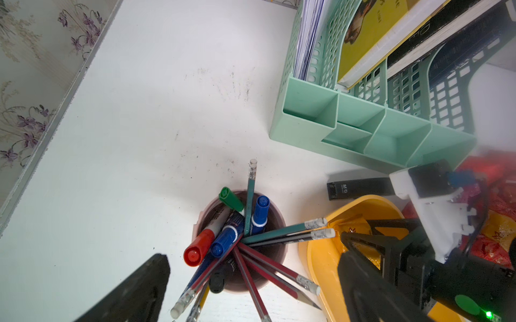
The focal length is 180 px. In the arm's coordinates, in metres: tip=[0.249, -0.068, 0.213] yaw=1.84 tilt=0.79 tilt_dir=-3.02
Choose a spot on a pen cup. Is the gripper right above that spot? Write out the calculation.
Pen cup: at (275, 252)
Where the gripper would land: (239, 238)
Offset right in the image ≈ 0.036 m
Offset up in the image ≈ -0.011 m
Image right, in the arm's axes = (cos(yaw), sin(yaw)) = (cos(1.84), sin(1.84)) = (-0.266, 0.964)
Image up, in the arm's axes = (-sin(yaw), cos(yaw)) = (-0.964, -0.266)
Move = offset right * image right + offset up * image up = 0.036 * (-0.266, 0.964) + (-0.011) * (-0.964, -0.266) = (0.001, 0.038) m
Goal = tip + move = (0.249, -0.068) + (0.001, 0.038) = (0.250, -0.030) m
Length of the move = sqrt(0.001^2 + 0.038^2) = 0.038 m
Lined up (within 0.02 m)? 0.038 >= 0.02, so no
